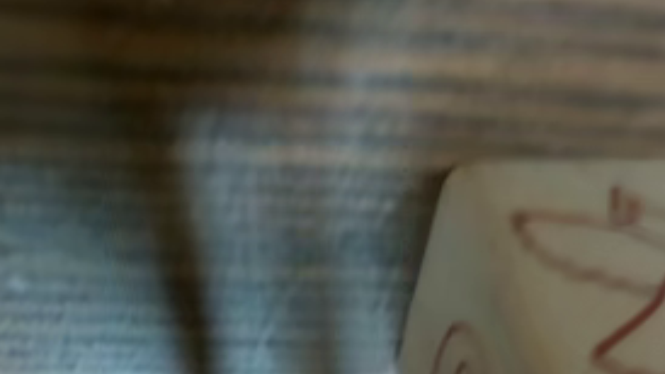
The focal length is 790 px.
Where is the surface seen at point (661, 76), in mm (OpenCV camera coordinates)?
(26, -9, 67)

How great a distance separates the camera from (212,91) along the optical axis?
6.1cm

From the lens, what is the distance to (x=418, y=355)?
7.9 centimetres

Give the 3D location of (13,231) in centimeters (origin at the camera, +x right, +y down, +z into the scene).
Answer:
(-2.8, 0.4, 6.7)

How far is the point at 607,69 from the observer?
6.6 centimetres

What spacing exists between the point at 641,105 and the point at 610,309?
0.019 metres

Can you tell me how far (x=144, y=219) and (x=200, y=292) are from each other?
0.42 inches

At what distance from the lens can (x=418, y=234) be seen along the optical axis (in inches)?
2.93

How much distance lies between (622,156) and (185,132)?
0.125 ft

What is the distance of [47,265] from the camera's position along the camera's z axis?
0.070 meters

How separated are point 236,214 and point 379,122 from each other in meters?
0.015

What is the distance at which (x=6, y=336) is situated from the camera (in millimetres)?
75

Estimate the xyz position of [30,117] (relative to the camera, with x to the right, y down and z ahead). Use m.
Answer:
(-0.023, -0.005, 0.060)

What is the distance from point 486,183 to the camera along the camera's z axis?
0.068 m

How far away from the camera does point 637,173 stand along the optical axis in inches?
2.80

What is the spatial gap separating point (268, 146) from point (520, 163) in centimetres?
2.2

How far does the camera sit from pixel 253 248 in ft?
0.238
